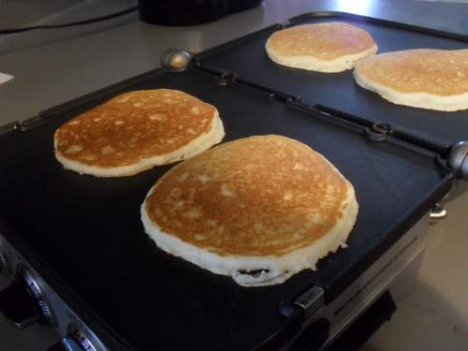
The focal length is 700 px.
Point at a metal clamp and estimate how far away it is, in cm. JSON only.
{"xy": [311, 299], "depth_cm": 35.0}
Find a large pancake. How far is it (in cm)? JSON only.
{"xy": [252, 209], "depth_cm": 40.3}
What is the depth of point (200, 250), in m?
0.381
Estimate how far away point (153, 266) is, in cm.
38.7
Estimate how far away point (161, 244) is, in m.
0.398
